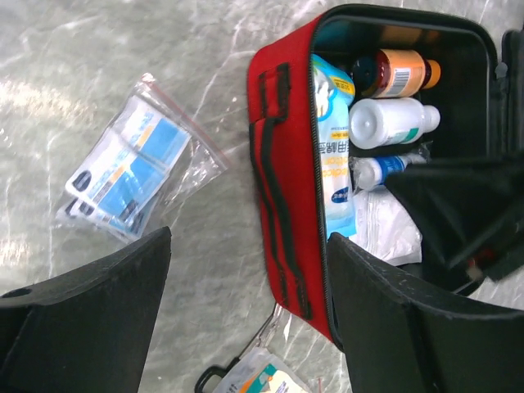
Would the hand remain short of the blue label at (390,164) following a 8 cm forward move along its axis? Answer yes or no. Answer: Yes
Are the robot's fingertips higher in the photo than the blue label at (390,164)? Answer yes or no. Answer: No.
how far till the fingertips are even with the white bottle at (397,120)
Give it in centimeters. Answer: I'd say 16.4 cm.
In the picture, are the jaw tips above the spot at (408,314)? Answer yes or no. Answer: Yes.
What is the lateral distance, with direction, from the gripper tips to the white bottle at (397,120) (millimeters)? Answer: It comes to 130 mm to the right.
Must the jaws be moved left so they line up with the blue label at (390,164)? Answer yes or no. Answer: No
